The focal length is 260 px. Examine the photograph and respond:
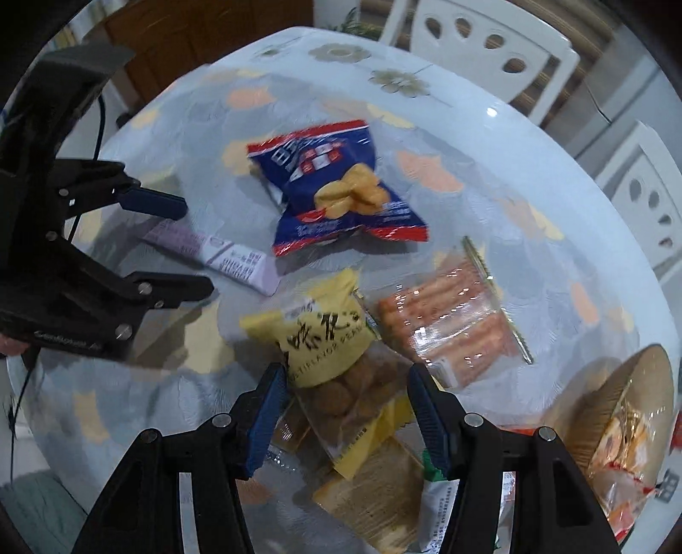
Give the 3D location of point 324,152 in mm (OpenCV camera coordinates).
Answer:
(-10, -83, 131)

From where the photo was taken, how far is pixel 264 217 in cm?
15.8

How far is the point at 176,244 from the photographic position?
0.493ft

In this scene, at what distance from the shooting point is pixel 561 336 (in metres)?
0.149

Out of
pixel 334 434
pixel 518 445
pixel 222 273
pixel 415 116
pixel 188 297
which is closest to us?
pixel 518 445

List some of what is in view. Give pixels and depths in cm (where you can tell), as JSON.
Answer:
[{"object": "purple packet", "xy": [222, 256], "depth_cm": 15.0}, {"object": "yellow bag", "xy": [328, 341], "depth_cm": 10.6}, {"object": "table", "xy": [554, 179]}]

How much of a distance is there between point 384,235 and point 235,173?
12.0 cm

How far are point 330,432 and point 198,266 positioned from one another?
0.411ft

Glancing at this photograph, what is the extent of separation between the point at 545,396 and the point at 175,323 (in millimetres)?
257

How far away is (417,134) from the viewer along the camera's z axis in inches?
7.61

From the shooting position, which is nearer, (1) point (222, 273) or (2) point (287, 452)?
(2) point (287, 452)

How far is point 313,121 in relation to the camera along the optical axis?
0.181 metres

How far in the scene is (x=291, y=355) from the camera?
108mm

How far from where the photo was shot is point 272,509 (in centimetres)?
11.6

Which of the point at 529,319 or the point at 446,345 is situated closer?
the point at 446,345

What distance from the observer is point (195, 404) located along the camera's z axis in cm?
12.9

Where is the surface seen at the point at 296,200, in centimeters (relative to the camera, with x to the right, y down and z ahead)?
(-2.5, -5.3, 13.3)

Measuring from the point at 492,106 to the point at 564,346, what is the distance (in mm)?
309
